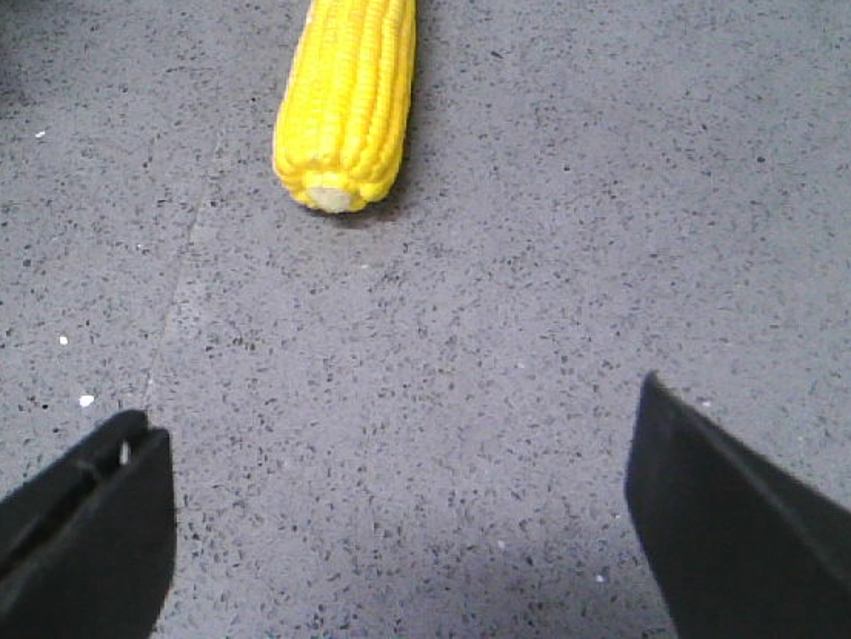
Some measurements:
**Question:** left shift needed to align gripper with the corn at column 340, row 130? Return a boolean.
**Answer:** True

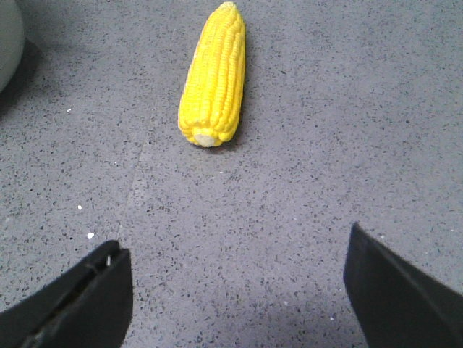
**Question:** left shift needed to align gripper with the corn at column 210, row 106? Return a boolean.
**Answer:** True

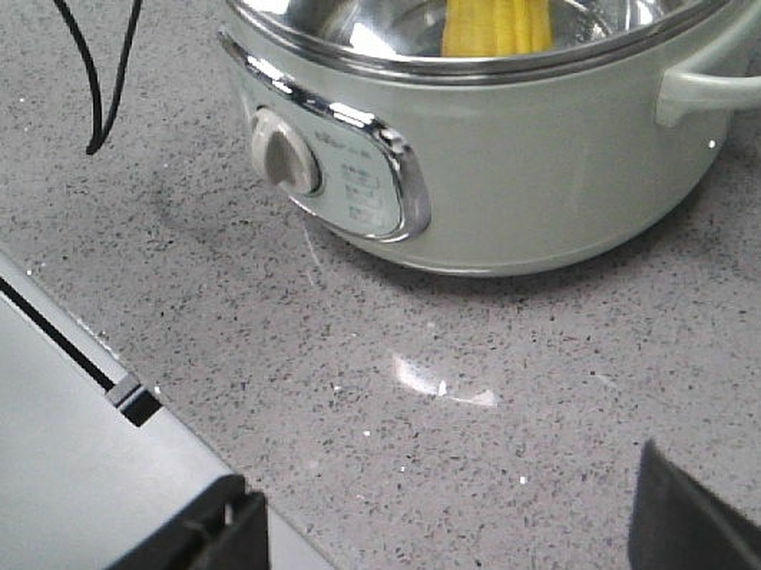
**Question:** left shift needed to align gripper with the corn? Return a boolean.
**Answer:** False

